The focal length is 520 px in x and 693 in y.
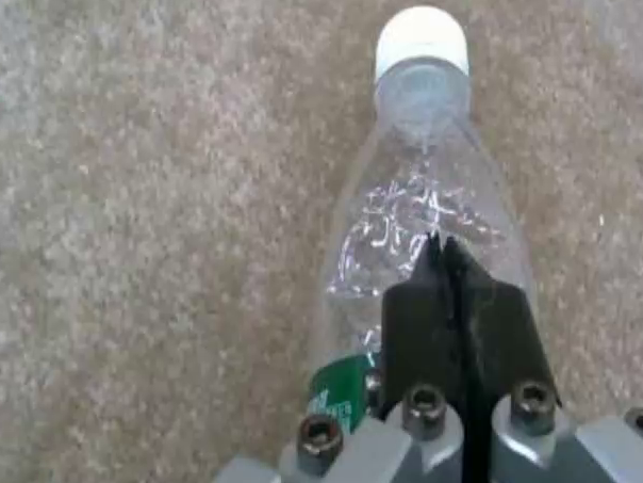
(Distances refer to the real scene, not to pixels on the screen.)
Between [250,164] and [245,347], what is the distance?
0.161 feet

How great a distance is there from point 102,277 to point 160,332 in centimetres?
2.2

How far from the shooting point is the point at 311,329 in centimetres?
16.5

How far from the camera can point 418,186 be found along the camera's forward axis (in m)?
0.148

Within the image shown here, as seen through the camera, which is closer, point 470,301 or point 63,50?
point 470,301

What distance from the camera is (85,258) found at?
0.168m

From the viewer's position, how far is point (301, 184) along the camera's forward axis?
0.183 m

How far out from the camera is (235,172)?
0.183m

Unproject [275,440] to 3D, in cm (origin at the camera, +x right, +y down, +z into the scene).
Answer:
(-1.3, 4.3, 15.2)

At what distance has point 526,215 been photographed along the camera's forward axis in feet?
0.616

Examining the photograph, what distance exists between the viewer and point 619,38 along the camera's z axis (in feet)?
0.736

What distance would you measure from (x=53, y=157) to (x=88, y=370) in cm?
5.6

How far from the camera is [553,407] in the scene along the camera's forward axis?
0.086 m

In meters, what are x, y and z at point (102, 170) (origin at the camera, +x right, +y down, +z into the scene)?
(-0.069, -0.017, 0.179)

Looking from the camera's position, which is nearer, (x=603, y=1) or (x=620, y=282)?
(x=620, y=282)

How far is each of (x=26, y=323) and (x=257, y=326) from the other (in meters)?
0.064

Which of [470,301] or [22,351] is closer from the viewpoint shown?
[470,301]

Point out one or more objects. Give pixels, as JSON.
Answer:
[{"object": "small clear green-labelled bottle", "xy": [418, 156]}]
